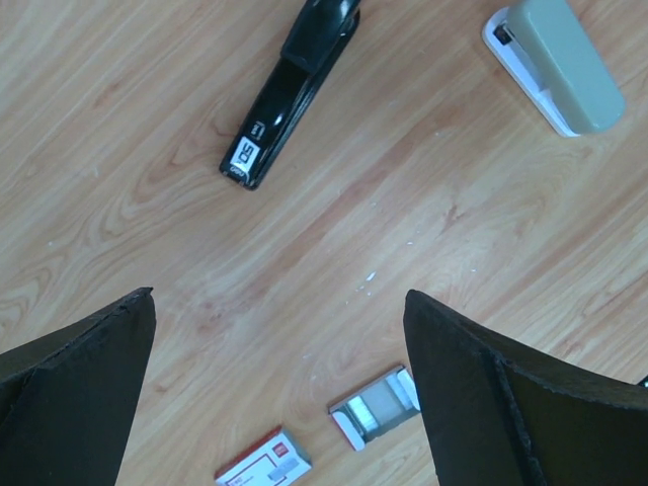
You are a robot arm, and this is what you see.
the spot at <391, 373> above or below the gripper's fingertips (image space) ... Below
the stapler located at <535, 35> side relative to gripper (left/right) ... Right
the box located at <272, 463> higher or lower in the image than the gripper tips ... Lower
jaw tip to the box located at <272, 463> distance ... 24 cm
